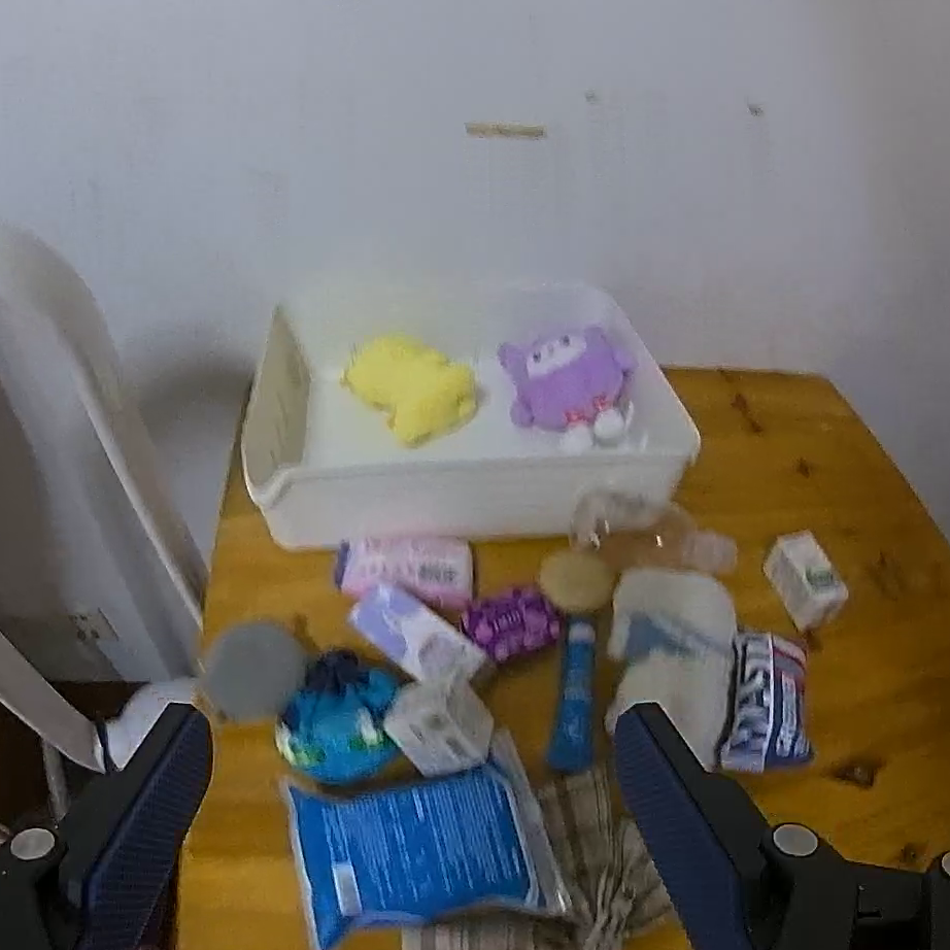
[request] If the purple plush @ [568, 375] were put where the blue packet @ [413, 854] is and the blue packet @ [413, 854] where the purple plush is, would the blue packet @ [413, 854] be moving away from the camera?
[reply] Yes
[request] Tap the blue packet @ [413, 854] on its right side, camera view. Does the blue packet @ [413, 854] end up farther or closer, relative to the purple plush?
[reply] Farther
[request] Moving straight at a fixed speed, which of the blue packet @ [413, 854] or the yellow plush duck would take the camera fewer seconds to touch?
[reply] The blue packet
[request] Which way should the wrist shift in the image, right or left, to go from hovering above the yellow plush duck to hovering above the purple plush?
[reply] Right
